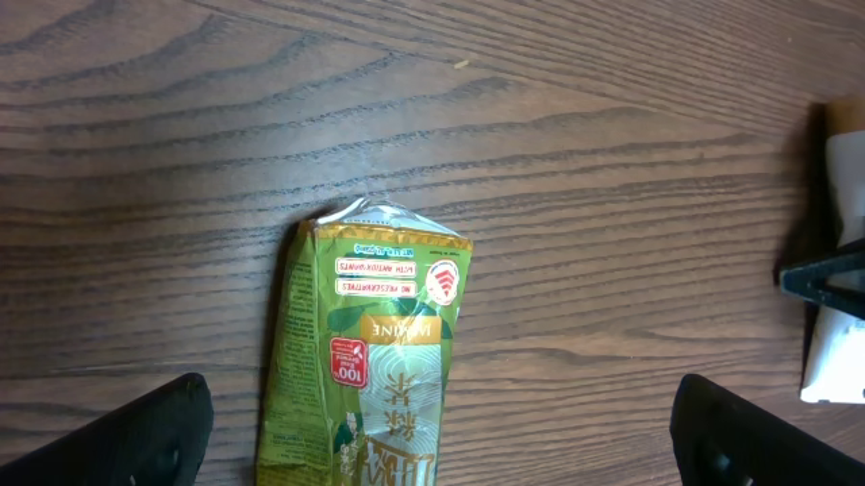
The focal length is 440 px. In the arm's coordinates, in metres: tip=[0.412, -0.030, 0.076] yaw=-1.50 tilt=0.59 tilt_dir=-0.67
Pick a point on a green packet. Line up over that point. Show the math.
Green packet: pixel (376, 270)
Where the gripper would land: (377, 354)
Offset right in the image ~ 0.000 m
Offset up in the image ~ 0.025 m
Image right, in the arm's axes = (cos(yaw), sin(yaw)) = (cos(-1.50), sin(-1.50)) = (0.071, -0.997)
Image up, in the arm's axes = (-sin(yaw), cos(yaw)) = (0.997, 0.071)
Move = offset right * image right + offset up * image up = 0.000 * (0.071, -0.997) + 0.025 * (0.997, 0.071) = (0.025, 0.002) m
Goal = tip + move = (0.412, -0.030) + (0.025, 0.002) = (0.437, -0.028) m
Length of the move = sqrt(0.025**2 + 0.002**2) = 0.025 m
Lined up before moving (within 0.02 m)? 0.025 >= 0.02, so no
